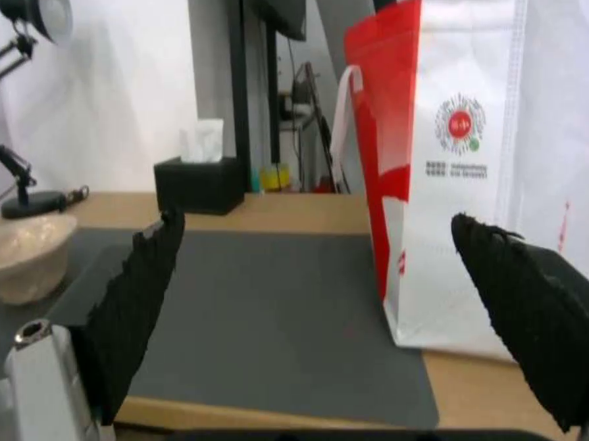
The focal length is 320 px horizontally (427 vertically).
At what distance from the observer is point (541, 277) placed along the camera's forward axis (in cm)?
8.8

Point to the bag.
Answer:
[495, 156]

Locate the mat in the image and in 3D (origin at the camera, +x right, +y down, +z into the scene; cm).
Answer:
(270,300), at (-3.6, 9.1, 48.7)

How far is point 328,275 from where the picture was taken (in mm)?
538

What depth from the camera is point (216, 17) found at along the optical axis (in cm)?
102.9

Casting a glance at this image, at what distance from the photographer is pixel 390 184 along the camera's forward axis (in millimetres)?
367

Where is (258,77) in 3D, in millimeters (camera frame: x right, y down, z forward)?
(-149, -450, 1339)

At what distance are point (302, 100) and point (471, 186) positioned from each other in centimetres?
234.4

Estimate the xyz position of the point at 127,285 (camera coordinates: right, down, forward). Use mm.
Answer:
(-44, 13, 84)

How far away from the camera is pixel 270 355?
39.1 cm

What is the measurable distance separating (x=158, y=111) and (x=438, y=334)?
0.894 m

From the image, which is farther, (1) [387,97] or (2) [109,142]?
(2) [109,142]

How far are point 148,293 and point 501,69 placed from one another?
351 millimetres

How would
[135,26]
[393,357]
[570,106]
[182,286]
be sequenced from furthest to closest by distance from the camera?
[135,26], [182,286], [393,357], [570,106]

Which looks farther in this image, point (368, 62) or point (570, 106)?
point (368, 62)

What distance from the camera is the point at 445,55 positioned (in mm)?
324

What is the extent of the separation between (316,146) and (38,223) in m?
2.515

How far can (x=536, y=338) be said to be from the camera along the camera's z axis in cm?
9.1

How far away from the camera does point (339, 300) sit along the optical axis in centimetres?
48.0
